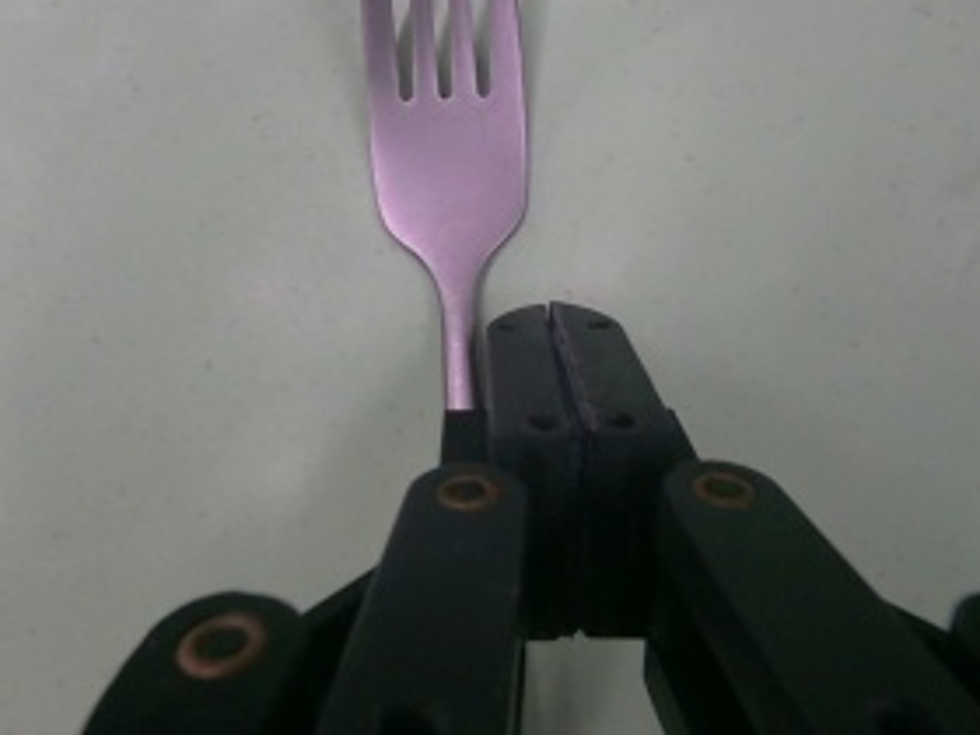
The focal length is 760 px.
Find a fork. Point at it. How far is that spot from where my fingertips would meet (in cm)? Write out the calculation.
Where the fingertips would meet: at (551, 366), depth ≈ 11.4 cm
Fork: at (446, 159), depth ≈ 11.8 cm
Forward = object depth − fingertip depth = 11.8 − 11.4 = 0.4 cm
Right of the fingertips ≈ -1.6 cm
Down from the fingertips ≈ -3.2 cm
Distance = √(forward² + right² + down²) = √(0.4² + (-1.6)² + (-3.2)²) = 3.6 cm
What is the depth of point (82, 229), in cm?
11.7
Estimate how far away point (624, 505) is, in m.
0.076
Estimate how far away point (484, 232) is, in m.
0.116
